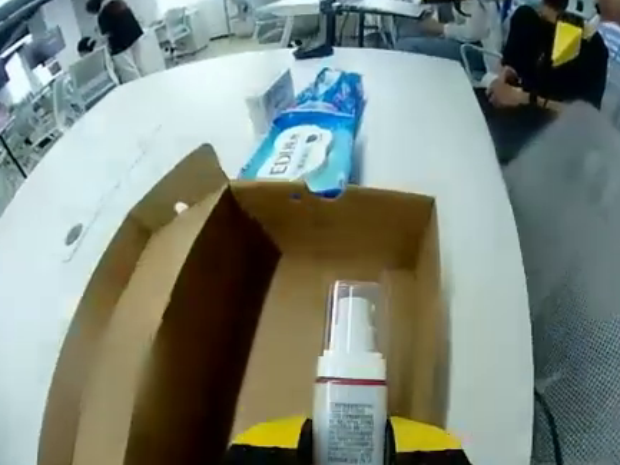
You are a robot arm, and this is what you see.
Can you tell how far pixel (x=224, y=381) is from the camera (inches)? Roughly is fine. Depth: 8in.
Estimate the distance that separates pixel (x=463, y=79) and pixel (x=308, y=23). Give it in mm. roughly 1977mm
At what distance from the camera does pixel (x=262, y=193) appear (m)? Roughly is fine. About 0.22m from the camera.
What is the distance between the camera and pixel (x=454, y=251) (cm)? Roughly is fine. It's about 27cm away.
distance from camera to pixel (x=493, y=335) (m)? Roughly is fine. I'd say 0.21m.
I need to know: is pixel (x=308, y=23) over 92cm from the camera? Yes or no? Yes.
